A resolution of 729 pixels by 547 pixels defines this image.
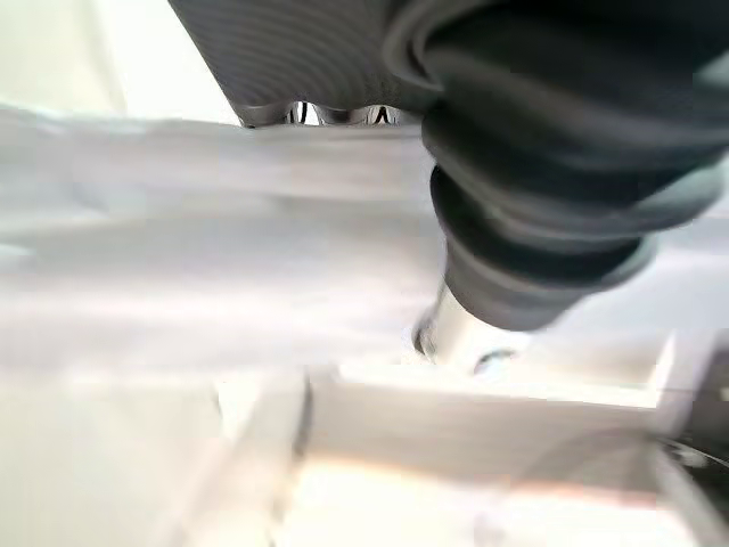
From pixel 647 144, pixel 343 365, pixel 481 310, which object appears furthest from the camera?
pixel 343 365

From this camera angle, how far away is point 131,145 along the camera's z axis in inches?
4.09

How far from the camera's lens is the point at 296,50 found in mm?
64

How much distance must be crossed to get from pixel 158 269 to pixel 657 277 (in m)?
0.180

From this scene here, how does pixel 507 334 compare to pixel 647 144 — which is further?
pixel 507 334

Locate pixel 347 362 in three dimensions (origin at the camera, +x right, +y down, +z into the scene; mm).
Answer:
(-9, 24, 124)

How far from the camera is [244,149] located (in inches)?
3.91

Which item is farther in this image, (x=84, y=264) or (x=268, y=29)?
(x=84, y=264)

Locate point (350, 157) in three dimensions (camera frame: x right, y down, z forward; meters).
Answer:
(-0.006, -0.037, 0.095)

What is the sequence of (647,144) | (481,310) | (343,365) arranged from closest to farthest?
(647,144) → (481,310) → (343,365)

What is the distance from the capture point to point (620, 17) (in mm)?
37

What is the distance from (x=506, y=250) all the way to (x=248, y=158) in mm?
75

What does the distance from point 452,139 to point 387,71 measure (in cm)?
1.9

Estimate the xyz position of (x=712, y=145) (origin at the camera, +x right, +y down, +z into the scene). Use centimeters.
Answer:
(4.2, -1.8, 4.3)

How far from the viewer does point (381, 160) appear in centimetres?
9.5

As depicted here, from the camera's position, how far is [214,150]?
0.102 meters

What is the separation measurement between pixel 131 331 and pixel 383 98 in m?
0.113

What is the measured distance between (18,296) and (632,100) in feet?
0.534

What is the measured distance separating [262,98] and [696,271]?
16.3 cm

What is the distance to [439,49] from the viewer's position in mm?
47

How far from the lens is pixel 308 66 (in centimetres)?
6.7

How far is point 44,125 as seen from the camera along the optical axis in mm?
109

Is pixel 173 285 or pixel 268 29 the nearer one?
pixel 268 29
